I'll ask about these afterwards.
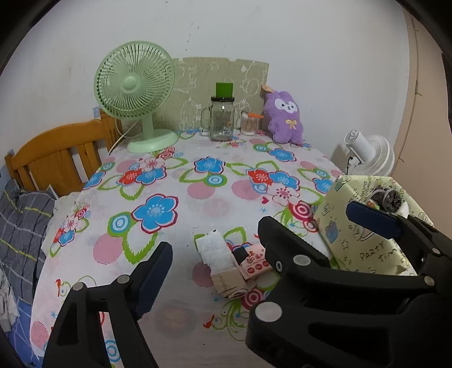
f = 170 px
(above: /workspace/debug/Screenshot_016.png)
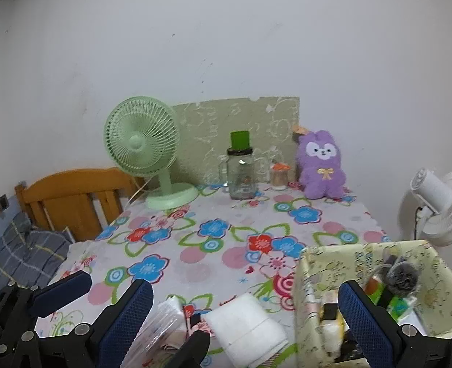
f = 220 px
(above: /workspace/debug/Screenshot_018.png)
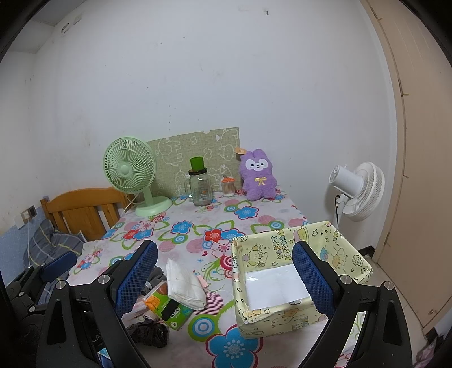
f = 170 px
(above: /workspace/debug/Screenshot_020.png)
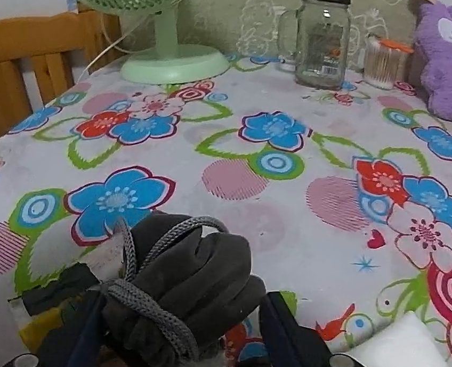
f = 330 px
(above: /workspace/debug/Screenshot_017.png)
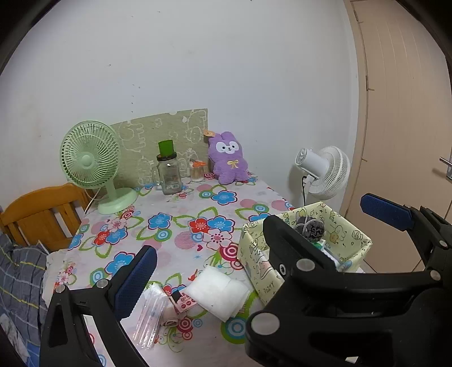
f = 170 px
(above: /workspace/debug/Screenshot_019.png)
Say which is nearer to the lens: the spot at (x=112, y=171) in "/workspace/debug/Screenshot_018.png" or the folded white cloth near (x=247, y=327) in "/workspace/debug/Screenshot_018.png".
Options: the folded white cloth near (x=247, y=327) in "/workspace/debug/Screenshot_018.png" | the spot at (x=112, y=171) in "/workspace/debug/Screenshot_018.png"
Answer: the folded white cloth near (x=247, y=327) in "/workspace/debug/Screenshot_018.png"
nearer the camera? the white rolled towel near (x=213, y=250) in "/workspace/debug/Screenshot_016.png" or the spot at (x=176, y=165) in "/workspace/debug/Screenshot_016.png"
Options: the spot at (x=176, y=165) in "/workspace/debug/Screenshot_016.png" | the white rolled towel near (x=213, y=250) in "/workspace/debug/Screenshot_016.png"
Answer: the white rolled towel near (x=213, y=250) in "/workspace/debug/Screenshot_016.png"
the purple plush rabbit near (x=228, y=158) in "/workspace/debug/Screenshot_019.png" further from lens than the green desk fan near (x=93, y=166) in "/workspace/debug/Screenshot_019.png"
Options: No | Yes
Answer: Yes
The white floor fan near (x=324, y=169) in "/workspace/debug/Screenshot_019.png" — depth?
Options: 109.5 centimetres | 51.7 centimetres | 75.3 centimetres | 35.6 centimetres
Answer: 75.3 centimetres
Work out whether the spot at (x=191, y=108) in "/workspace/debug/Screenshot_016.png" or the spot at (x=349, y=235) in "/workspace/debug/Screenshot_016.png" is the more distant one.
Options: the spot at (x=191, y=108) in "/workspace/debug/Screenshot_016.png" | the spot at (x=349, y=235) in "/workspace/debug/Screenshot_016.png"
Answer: the spot at (x=191, y=108) in "/workspace/debug/Screenshot_016.png"
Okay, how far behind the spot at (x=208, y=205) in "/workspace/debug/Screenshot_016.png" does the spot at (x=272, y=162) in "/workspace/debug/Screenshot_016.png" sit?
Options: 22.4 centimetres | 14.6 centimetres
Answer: 14.6 centimetres
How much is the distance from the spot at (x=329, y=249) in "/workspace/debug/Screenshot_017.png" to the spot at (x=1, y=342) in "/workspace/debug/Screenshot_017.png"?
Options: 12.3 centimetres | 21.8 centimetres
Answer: 21.8 centimetres
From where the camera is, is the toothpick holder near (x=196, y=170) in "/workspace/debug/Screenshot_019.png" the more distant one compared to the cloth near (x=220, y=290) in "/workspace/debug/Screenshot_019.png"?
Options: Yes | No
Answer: Yes
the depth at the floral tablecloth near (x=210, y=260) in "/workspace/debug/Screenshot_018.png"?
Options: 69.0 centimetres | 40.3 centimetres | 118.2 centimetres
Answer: 40.3 centimetres
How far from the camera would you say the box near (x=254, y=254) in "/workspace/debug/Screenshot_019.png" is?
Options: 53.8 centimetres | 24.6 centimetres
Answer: 24.6 centimetres
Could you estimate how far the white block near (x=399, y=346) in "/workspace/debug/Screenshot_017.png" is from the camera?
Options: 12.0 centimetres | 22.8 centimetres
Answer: 12.0 centimetres
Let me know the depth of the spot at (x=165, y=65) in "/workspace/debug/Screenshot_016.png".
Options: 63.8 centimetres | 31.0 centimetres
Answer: 31.0 centimetres
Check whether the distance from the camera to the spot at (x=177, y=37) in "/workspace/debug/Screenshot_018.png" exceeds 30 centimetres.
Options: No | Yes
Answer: Yes
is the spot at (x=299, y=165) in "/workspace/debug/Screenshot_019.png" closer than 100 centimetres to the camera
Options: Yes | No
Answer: Yes
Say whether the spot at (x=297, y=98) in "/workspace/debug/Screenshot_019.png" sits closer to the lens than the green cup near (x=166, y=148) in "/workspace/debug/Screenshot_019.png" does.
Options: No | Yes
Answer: No
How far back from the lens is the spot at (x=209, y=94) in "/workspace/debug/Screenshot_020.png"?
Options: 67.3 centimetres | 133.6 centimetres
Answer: 67.3 centimetres
